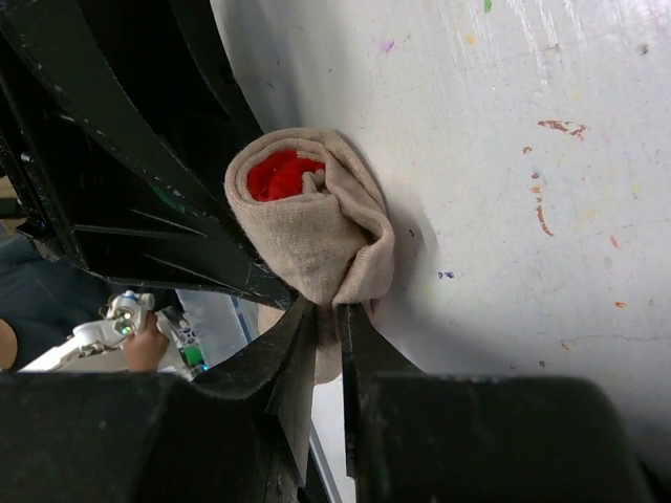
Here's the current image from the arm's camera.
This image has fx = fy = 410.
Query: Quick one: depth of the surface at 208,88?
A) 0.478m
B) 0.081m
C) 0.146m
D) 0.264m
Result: C
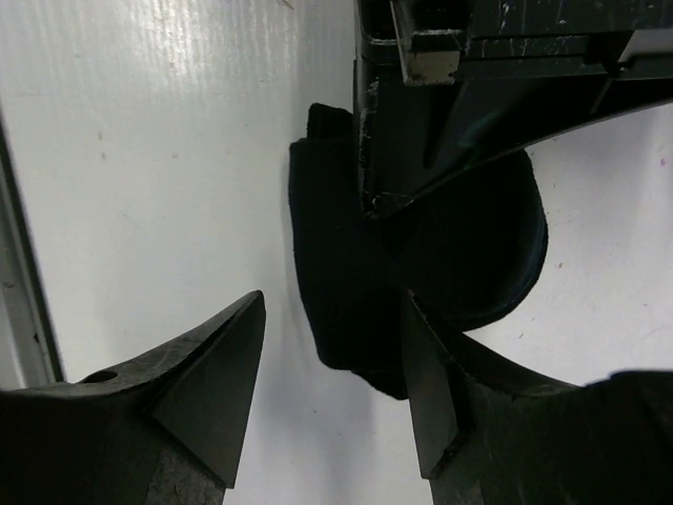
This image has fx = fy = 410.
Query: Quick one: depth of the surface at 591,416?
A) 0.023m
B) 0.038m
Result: B
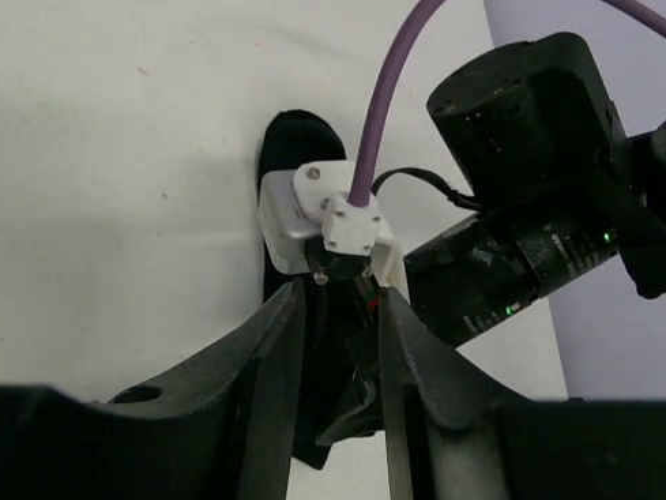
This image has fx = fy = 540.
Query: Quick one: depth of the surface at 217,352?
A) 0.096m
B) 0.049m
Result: A
